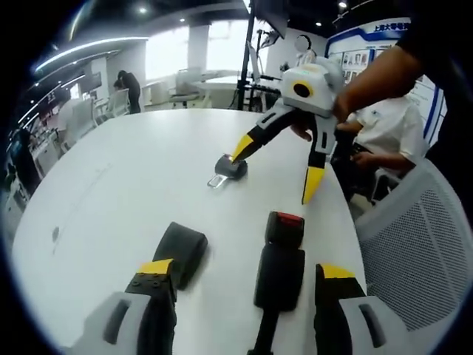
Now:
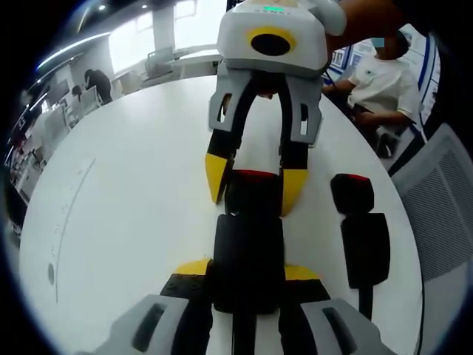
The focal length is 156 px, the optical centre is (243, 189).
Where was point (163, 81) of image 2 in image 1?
[189, 100]
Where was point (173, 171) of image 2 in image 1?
[160, 188]
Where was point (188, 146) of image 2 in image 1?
[175, 172]
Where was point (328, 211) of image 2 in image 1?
[257, 239]
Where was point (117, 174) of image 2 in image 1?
[125, 180]
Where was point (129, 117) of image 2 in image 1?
[144, 136]
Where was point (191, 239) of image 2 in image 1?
[155, 232]
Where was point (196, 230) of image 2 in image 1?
[160, 228]
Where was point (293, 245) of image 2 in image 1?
[216, 255]
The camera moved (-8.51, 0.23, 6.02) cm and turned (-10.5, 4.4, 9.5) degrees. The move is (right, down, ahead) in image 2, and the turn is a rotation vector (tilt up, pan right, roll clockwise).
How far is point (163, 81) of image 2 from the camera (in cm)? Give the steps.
Match in image 1: (189, 100)
Lens distortion: too large to triangulate
Depth by eye ≈ 178.7 cm
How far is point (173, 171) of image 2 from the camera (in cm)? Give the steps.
Match in image 1: (160, 188)
Lens distortion: too large to triangulate
Depth by eye ≈ 18.6 cm
